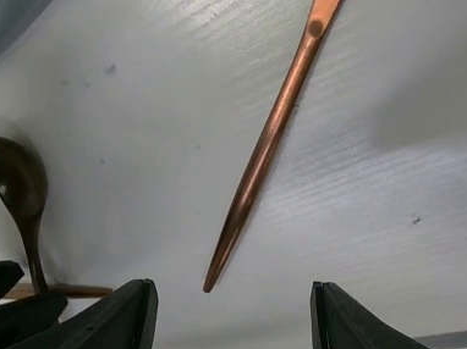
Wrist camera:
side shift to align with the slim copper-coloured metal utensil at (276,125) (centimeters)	1.5 to the right
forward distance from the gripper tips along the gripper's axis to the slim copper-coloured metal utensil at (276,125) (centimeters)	6.2
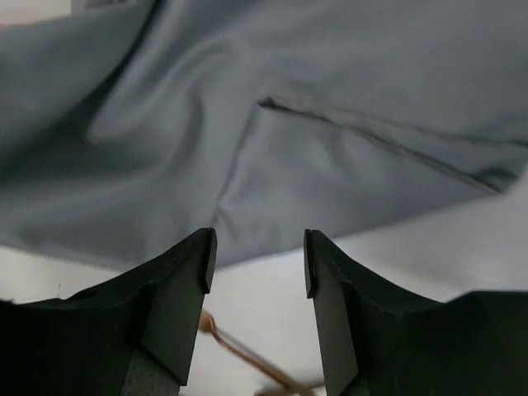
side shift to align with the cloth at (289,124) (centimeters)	1.8 to the right
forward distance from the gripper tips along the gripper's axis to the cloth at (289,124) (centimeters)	11.6
